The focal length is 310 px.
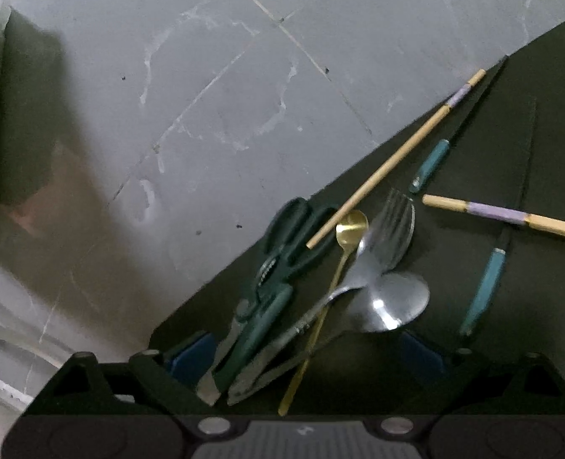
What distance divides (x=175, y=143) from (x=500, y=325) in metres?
0.267

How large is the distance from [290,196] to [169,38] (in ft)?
0.598

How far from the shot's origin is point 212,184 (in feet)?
0.921

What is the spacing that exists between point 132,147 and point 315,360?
0.747ft

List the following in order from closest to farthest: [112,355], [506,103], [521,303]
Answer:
[521,303] < [506,103] < [112,355]

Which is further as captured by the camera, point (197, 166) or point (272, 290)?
point (197, 166)

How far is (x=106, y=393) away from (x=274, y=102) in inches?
9.24

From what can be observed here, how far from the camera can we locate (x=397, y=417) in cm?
5.2

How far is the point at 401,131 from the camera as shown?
26.1 centimetres

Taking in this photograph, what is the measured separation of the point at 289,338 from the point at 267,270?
0.223ft

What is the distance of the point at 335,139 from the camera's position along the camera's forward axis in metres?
0.267

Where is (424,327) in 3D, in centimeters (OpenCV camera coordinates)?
(7.5, 5.2, 14.8)

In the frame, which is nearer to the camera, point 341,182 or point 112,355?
point 341,182

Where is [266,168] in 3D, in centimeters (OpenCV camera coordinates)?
(-1.5, -5.5, 27.8)

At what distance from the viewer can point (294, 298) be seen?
0.231 meters

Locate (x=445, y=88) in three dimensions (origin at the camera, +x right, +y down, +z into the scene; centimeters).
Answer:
(14.7, -13.4, 24.0)

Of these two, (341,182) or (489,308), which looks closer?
(489,308)

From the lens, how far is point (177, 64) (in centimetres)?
21.2

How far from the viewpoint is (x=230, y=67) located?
0.722ft

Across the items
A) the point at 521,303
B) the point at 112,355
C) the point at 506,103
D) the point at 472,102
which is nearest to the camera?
the point at 521,303

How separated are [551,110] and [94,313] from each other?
54.7 cm

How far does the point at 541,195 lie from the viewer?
13.5cm

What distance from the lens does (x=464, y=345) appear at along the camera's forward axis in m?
0.127
